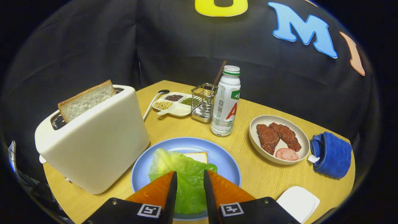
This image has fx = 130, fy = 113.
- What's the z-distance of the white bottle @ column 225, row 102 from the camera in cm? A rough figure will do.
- 30 cm
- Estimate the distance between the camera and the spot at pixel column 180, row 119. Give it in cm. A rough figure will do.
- 44 cm
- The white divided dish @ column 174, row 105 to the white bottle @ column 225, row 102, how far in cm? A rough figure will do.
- 24 cm
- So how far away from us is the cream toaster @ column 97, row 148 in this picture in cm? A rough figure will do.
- 16 cm
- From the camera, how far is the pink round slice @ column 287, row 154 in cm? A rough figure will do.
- 27 cm
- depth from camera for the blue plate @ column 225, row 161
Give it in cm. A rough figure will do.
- 25 cm
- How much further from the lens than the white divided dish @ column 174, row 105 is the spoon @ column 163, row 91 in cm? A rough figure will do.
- 14 cm
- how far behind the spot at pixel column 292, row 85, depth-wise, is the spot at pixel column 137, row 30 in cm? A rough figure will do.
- 23 cm
